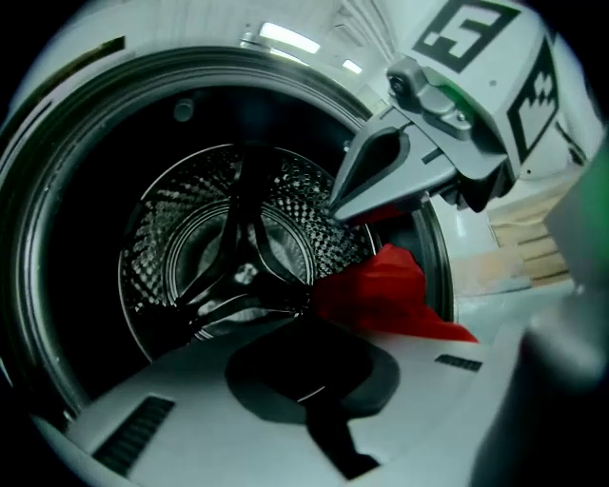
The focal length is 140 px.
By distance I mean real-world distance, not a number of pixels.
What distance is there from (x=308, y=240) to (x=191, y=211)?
15.78 inches

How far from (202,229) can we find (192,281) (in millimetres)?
172

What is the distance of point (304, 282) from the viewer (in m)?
0.508

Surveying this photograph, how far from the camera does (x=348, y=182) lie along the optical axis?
0.418 feet

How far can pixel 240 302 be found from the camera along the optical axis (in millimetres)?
414

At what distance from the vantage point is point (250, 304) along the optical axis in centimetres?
42.2

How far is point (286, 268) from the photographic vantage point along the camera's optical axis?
0.493 meters

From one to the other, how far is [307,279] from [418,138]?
0.489 meters

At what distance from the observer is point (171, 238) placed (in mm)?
356

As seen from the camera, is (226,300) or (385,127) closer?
(385,127)

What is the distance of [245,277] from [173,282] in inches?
9.37

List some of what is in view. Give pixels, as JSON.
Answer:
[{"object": "drum", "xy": [318, 214]}]

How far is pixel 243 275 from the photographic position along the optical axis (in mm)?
454

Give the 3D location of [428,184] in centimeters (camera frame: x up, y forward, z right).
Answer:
(3.6, 6.6, 7.3)

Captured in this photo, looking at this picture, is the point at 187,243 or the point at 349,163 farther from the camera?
the point at 187,243

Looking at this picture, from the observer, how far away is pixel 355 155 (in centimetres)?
12.2

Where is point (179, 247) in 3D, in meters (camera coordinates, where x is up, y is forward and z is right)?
(-0.013, 0.377, -0.410)

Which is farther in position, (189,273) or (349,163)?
(189,273)
